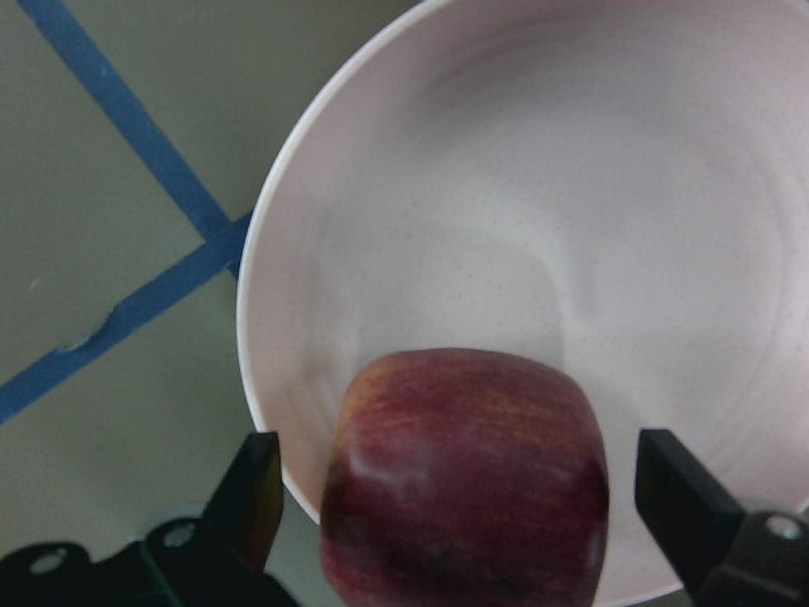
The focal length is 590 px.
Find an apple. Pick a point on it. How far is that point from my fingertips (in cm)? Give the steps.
Where the fingertips would meet: at (457, 444), depth ≈ 15.9 cm
Apple: at (462, 481), depth ≈ 12.6 cm
Ahead = object depth − fingertip depth = 12.6 − 15.9 = -3.3 cm
Right of the fingertips ≈ -0.1 cm
Down from the fingertips ≈ 0.0 cm
Total distance = √(ahead² + right² + down²) = √((-3.3)² + (-0.1)² + 0.0²) = 3.3 cm
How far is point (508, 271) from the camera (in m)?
0.183
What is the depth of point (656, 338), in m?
0.193
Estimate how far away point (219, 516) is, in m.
0.109
